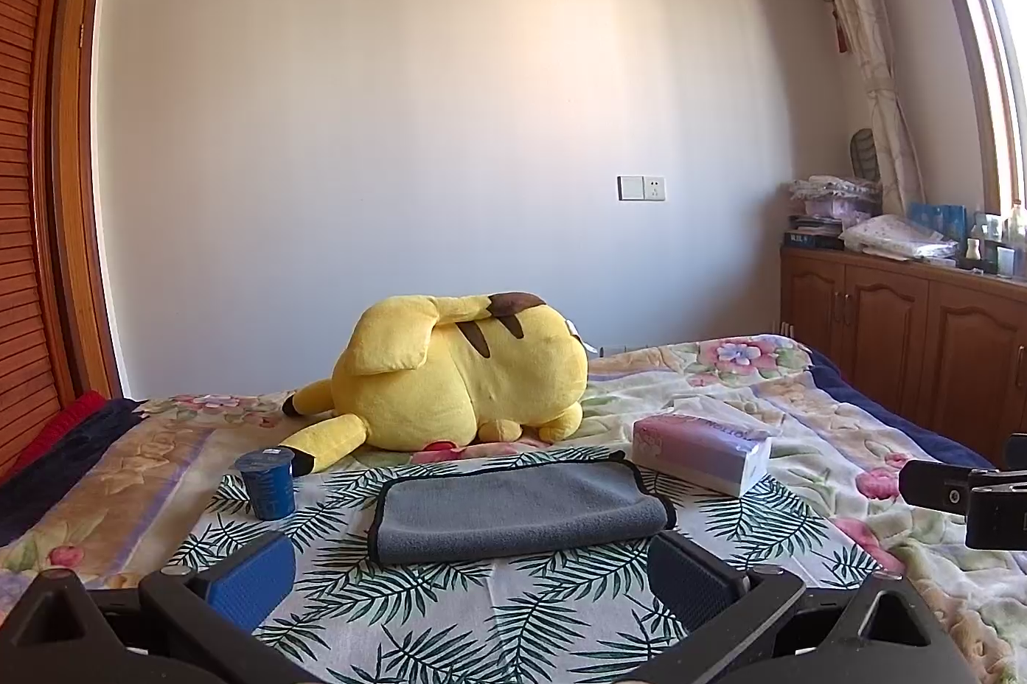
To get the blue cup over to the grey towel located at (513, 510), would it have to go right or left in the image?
right
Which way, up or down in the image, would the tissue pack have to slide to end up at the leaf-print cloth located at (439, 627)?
down
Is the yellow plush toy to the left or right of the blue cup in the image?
right
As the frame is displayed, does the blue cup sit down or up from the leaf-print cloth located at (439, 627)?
up
